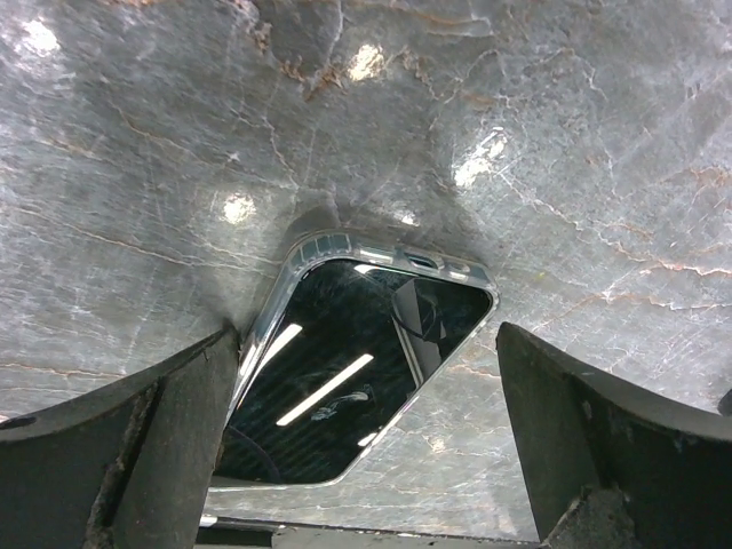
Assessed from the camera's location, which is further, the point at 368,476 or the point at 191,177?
the point at 368,476

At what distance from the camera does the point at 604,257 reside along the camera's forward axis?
0.16 m

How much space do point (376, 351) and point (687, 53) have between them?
0.398ft

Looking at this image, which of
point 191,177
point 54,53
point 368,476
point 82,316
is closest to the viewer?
point 54,53

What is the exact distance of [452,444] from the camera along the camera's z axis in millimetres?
256

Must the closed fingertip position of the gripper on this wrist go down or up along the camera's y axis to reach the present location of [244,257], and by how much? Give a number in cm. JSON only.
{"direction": "up", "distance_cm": 2.4}

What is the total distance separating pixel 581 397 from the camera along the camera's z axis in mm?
88

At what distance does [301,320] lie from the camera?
135mm

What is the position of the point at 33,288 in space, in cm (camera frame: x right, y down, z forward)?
(-9.1, 0.3, 11.8)

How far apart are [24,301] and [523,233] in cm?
14.7

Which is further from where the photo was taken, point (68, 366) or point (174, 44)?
point (68, 366)

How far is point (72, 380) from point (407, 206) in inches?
4.89

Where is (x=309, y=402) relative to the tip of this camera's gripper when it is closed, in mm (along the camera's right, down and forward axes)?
(-22, 29, 19)

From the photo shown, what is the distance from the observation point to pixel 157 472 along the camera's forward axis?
0.09 m

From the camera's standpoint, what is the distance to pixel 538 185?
0.13 meters

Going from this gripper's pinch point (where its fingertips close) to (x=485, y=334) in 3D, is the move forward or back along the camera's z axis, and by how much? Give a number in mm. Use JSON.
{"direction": "forward", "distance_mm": 33}

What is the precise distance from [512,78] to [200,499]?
131mm

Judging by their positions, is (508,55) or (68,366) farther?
(68,366)

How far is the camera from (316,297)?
0.13m

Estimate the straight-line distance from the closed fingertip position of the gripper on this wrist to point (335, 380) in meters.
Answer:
0.03

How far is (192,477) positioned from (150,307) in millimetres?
51

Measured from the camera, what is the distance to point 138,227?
0.368ft

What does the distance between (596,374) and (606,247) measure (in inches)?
3.05

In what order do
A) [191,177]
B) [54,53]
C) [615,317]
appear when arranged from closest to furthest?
[54,53] < [191,177] < [615,317]

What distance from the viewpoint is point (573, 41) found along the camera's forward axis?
102mm

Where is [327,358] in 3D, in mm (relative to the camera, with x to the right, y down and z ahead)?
(-15, 28, 152)

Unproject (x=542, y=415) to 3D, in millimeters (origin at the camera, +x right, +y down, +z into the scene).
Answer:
(41, 34, 108)
